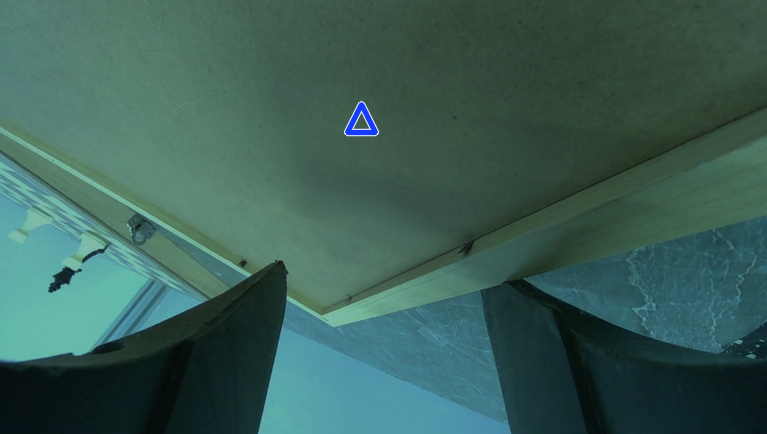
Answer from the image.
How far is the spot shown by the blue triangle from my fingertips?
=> about 7 cm
